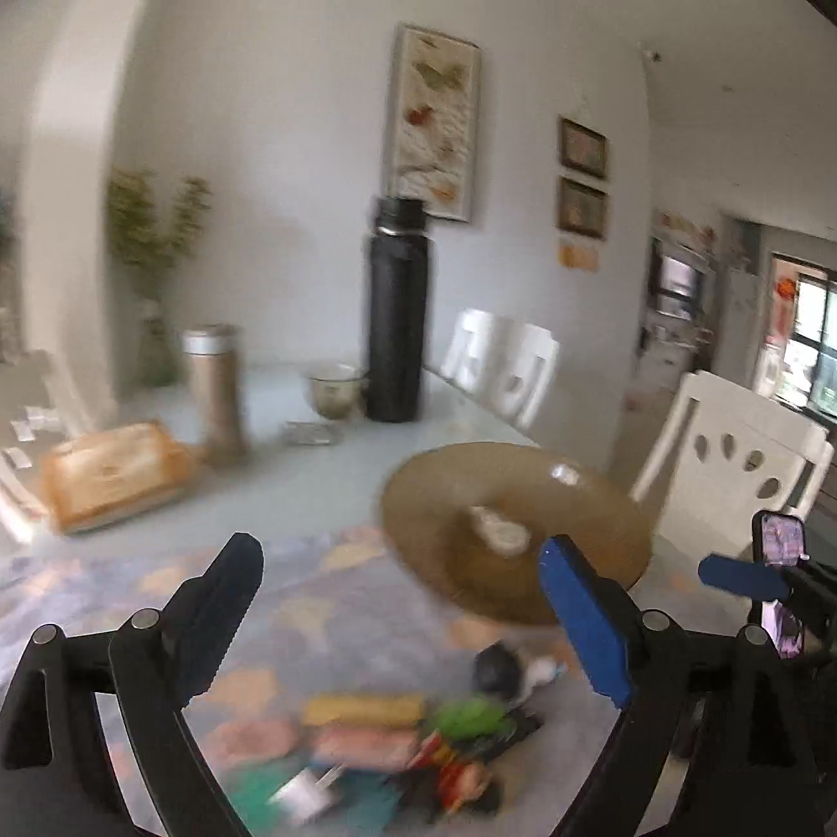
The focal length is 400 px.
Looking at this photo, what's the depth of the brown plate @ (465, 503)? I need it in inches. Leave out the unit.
17.8
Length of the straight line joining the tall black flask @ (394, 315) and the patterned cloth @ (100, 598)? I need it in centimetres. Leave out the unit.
56.4
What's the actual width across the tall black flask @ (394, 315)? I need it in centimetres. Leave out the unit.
10.2
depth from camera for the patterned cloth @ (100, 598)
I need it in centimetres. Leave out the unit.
27.5
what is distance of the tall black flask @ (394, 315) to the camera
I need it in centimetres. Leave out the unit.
62.0
